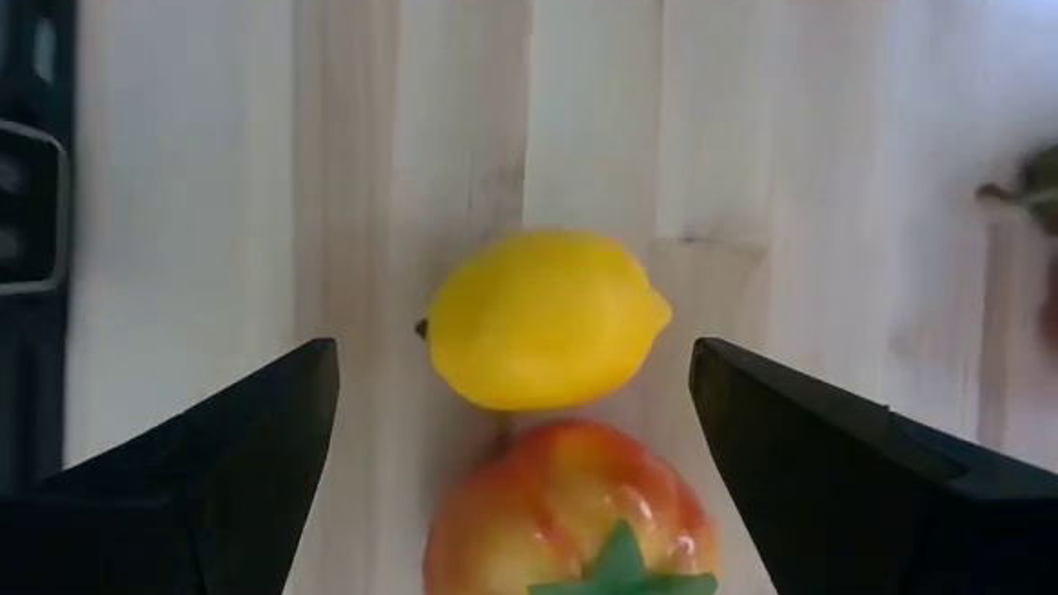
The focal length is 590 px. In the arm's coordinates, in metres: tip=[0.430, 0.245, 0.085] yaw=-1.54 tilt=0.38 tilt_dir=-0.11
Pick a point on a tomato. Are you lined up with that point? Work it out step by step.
Tomato: at (574, 512)
Going straight down, the gripper lands at: (505, 344)
Gap right in the picture ≈ 0.016 m
Gap up in the picture ≈ -0.041 m
Picture right, in the arm's axes = (cos(yaw), sin(yaw)) = (cos(-1.54), sin(-1.54)) = (0.031, -1.000)
Picture up, in the arm's axes = (-sin(yaw), cos(yaw)) = (1.000, 0.031)
Move = gap right × picture right + gap up × picture up = 0.016 × (0.031, -1.000) + (-0.041) × (1.000, 0.031) = (-0.041, -0.017) m
New position = tip + move = (0.430, 0.245) + (-0.041, -0.017) = (0.389, 0.228) m
Length of the move = √((-0.041)² + (-0.017)²) = 0.044 m
Lined up (within 0.02 m)? 0.044 ≥ 0.02, so no
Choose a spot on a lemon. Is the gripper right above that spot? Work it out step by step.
Lemon: at (543, 320)
Going straight down, the gripper lands at: (505, 344)
Gap right in the picture ≈ 0.009 m
Gap up in the picture ≈ 0.007 m
Picture right, in the arm's axes = (cos(yaw), sin(yaw)) = (cos(-1.54), sin(-1.54)) = (0.031, -1.000)
Picture up, in the arm's axes = (-sin(yaw), cos(yaw)) = (1.000, 0.031)
Move = gap right × picture right + gap up × picture up = 0.009 × (0.031, -1.000) + 0.007 × (1.000, 0.031) = (0.007, -0.009) m
New position = tip + move = (0.430, 0.245) + (0.007, -0.009) = (0.437, 0.236) m
Length of the move = √(0.007² + (-0.009)²) = 0.011 m
Lined up (within 0.02 m)? 0.011 < 0.02, so yes
